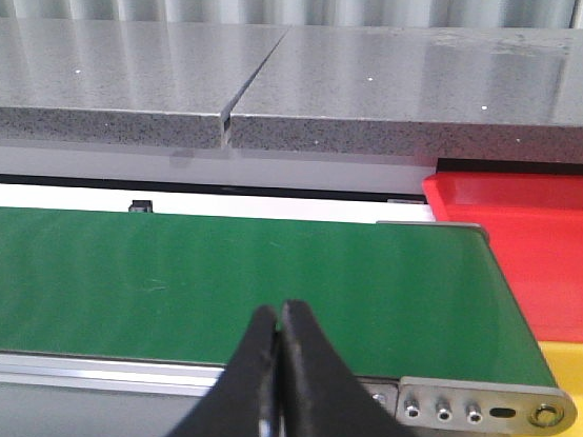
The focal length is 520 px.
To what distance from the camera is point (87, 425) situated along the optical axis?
0.286m

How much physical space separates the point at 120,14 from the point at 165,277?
0.944 metres

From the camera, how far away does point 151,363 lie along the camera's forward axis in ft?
0.858

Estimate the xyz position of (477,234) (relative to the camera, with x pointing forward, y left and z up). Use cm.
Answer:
(37.2, -13.1, -1.1)

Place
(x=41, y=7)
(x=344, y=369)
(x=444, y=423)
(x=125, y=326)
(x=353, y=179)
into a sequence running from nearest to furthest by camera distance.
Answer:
(x=344, y=369) < (x=444, y=423) < (x=125, y=326) < (x=353, y=179) < (x=41, y=7)

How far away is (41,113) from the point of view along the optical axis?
0.541 m

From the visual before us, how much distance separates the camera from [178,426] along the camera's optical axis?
7.1 centimetres

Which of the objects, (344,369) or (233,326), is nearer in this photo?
(344,369)

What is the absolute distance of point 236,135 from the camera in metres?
0.534

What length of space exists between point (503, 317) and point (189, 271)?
18.6 cm

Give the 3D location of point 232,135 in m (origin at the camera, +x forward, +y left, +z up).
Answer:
(0.535, 0.062, 0.086)

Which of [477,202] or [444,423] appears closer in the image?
[444,423]

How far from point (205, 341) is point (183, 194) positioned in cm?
32.6

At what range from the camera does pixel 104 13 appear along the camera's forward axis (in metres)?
1.114

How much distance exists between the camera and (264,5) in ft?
3.551

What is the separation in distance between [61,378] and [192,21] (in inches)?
38.22

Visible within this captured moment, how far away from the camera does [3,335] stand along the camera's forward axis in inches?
10.84

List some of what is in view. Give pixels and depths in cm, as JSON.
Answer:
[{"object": "red tray", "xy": [542, 247], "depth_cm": 49.1}]
